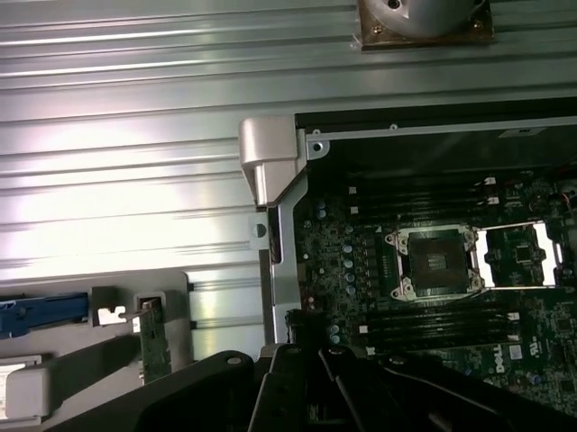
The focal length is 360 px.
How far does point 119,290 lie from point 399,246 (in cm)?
29.8

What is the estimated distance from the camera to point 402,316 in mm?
353

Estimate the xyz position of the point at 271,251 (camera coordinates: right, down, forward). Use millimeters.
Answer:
(-10, 20, 231)

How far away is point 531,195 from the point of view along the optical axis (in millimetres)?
374

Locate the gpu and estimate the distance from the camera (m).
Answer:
(155,346), 0.309 m

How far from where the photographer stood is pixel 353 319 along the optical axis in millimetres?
353

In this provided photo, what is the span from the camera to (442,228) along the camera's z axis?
367 millimetres

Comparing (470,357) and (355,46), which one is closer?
(470,357)

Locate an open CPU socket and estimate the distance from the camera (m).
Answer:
(436, 261), 0.362 m

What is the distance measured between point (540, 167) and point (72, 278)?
0.515 meters

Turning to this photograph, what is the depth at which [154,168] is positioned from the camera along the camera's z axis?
1.301ft

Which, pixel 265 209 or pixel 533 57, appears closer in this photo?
pixel 265 209

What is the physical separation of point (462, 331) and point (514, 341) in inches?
1.93

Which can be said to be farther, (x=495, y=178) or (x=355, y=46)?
(x=355, y=46)

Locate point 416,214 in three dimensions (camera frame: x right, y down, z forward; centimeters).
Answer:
(13.5, -0.6, 36.9)

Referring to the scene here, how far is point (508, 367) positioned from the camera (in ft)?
1.144

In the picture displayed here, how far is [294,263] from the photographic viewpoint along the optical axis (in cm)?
22.9

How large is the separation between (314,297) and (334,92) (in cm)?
23.4

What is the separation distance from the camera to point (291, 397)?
0.082 metres
